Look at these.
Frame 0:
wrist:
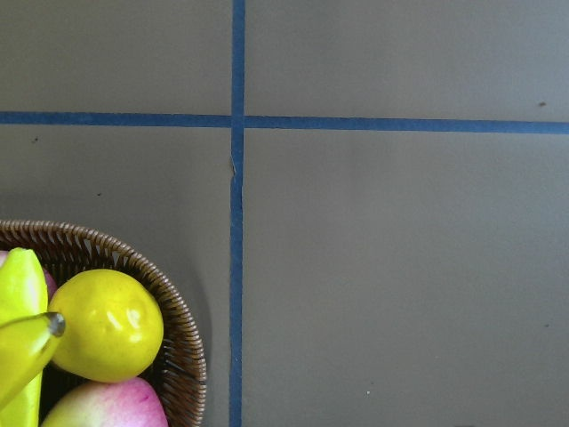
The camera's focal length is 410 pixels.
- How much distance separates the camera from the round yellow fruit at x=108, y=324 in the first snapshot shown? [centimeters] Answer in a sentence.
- Its depth is about 25.6 cm.
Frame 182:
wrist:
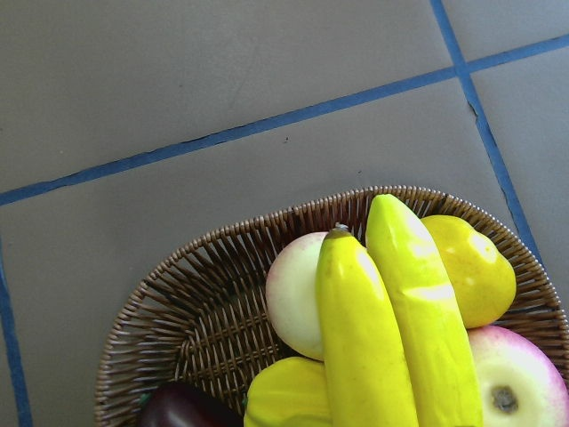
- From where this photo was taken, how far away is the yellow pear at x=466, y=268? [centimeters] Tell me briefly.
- About 23.8 cm.
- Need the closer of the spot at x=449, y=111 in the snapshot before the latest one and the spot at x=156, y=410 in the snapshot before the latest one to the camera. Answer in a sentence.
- The spot at x=156, y=410 in the snapshot before the latest one sits closer.
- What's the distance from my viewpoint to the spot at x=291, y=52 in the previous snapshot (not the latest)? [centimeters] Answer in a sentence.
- That's 33.9 cm.
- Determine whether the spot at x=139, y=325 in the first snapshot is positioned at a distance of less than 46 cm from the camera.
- yes
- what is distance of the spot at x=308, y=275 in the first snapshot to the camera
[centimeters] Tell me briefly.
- 34.4 cm, roughly.
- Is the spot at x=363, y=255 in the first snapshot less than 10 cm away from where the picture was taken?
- no
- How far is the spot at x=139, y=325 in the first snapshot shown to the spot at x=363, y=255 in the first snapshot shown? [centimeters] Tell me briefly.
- Around 18.3 cm, point to point.
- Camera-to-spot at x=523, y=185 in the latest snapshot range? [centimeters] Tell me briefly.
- 33.2 cm.
